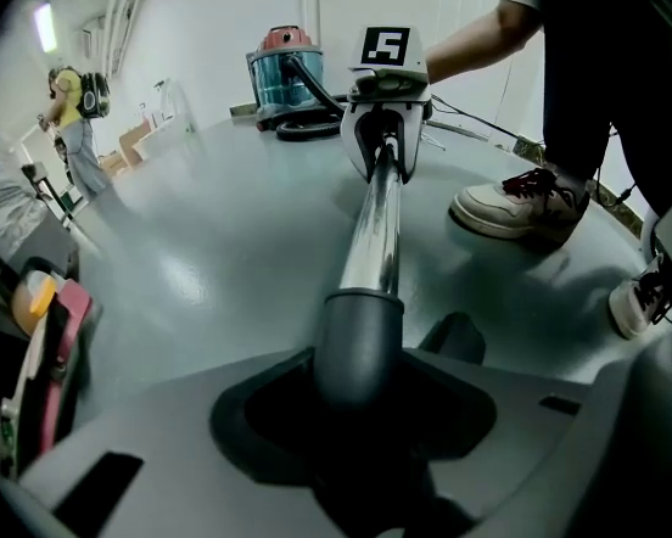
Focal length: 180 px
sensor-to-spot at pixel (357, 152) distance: 0.198 m
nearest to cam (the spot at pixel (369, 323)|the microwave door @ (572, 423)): not visible
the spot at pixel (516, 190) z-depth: 0.195 m
